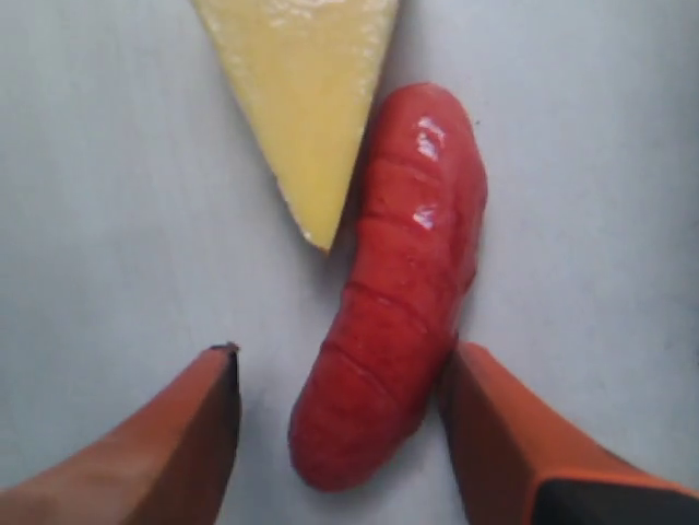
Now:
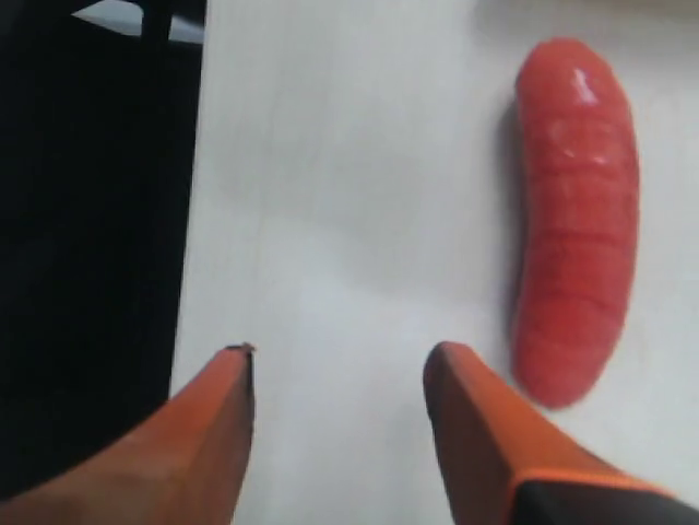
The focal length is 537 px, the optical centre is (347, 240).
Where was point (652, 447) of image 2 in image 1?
out of view
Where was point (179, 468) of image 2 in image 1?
on the gripper
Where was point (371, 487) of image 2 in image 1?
out of view
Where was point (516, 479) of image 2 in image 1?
on the gripper
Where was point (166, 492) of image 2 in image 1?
on the gripper
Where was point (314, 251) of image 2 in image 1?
hidden
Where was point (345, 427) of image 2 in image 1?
out of view
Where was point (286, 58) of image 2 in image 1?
out of view
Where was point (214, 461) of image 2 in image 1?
on the gripper
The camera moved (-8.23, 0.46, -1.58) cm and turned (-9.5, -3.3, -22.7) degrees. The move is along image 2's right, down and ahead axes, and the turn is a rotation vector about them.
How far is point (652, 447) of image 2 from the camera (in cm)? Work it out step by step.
Match in image 1: out of view, so can't triangulate
Depth ≈ 16.8 cm
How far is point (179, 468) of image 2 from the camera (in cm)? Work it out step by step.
Match in image 1: it moves with the camera, so can't triangulate
Depth ≈ 7.1 cm
